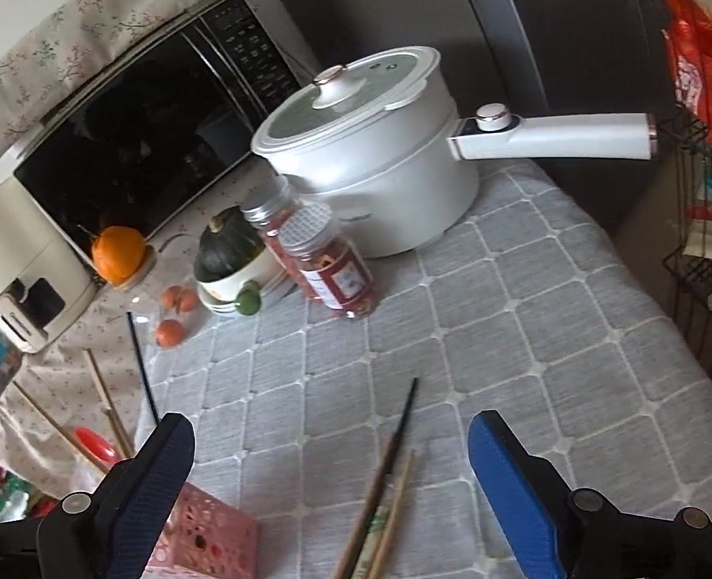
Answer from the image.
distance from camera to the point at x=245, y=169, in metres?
Around 0.667 m.
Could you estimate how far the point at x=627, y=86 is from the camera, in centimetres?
56.9 cm from the camera.
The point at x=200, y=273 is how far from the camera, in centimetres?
Roughly 52.0 cm from the viewpoint.
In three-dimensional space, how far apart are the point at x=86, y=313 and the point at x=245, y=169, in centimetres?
Around 38.7 cm.
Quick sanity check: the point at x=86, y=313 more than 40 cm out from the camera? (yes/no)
yes
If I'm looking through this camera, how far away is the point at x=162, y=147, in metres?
0.562 m from the camera.
